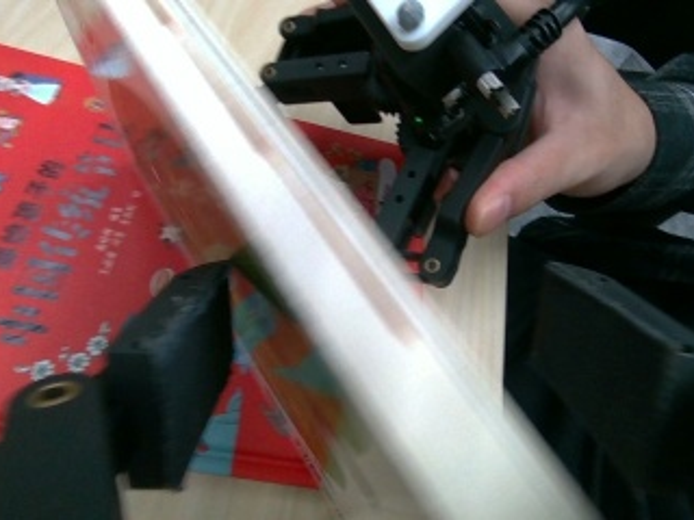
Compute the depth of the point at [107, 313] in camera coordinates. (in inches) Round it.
about 7 inches

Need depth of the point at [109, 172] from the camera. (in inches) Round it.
about 8 inches

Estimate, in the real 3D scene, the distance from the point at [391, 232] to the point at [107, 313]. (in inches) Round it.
about 4 inches

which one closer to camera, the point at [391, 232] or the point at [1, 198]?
the point at [391, 232]

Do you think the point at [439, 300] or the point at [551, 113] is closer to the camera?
the point at [551, 113]

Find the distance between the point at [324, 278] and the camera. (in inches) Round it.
about 3 inches

